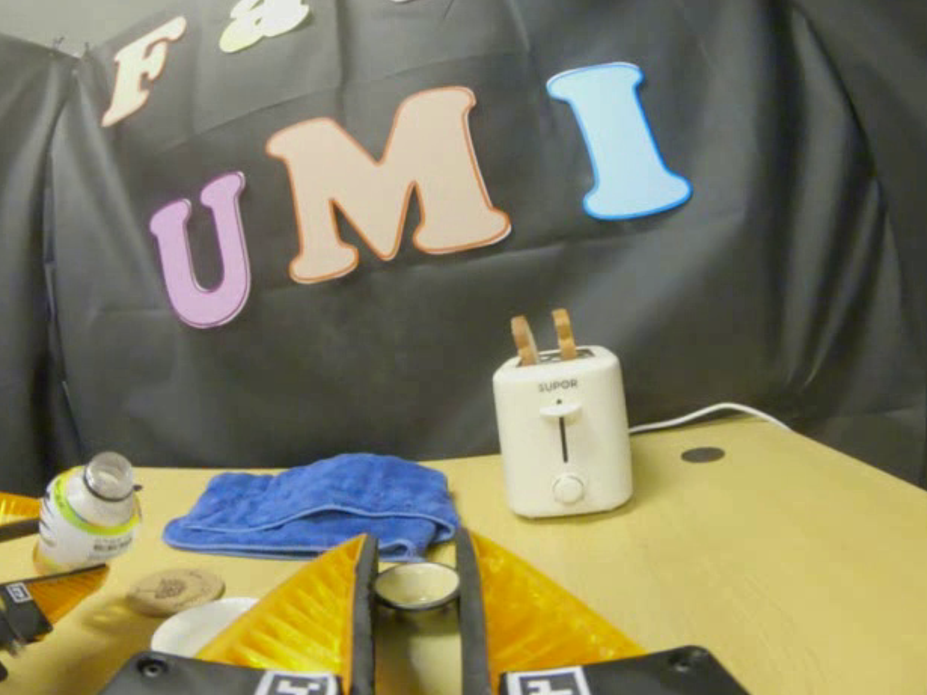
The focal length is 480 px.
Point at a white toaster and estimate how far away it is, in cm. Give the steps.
Pixel: (562, 431)
Endpoints: (494, 422), (626, 407)
Span in pixels = √((626 − 494)² + (422 − 407)²) = 133 px
Physical span ≈ 12.2 cm
Depth = focal length × physical span ÷ span in pixels = 480 × 12.2 ÷ 133 = 44.0 cm
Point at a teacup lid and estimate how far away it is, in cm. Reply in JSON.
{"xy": [418, 585], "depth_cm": 11.5}
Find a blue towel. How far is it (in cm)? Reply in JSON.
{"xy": [312, 504], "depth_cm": 44.7}
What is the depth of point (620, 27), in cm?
61.0
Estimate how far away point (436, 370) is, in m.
0.77
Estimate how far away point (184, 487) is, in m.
0.68
